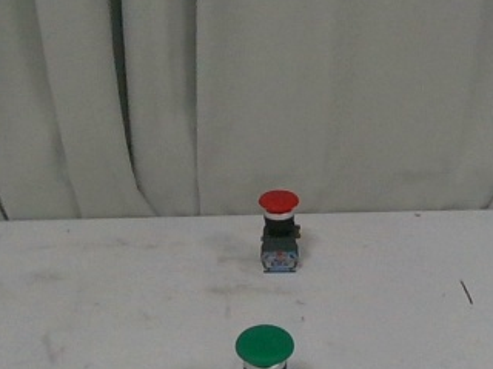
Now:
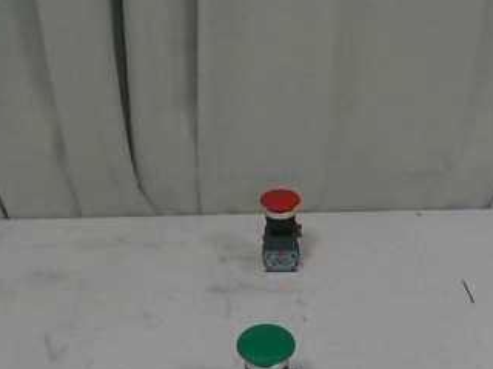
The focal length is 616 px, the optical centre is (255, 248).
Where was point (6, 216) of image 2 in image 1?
[6, 217]
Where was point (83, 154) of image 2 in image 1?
[82, 155]
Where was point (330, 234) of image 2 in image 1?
[329, 235]
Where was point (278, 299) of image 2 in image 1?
[276, 299]
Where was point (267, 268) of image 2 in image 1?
[266, 269]
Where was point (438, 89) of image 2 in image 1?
[436, 90]
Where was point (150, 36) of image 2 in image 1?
[148, 37]
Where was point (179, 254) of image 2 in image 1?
[178, 255]
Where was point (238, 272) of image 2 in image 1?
[237, 273]
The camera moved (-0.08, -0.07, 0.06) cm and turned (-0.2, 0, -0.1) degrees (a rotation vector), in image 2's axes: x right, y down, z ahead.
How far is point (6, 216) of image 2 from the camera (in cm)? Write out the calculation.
In image 1: (6, 217)
Lens distortion: small
Corrected for the turn = (6, 217) rotated by (0.2, 0, 0.1) degrees = (6, 214)
Shift in y = 214 − 216 = -2 px, too small to triangulate
Estimated depth ≈ 71.6 cm
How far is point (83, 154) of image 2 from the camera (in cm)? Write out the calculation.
In image 1: (82, 155)
Lens distortion: small
Corrected for the turn = (82, 155) rotated by (0.2, 0, 0.1) degrees = (82, 152)
Shift in y = 152 − 154 = -2 px, too small to triangulate
Estimated depth ≈ 64.7 cm
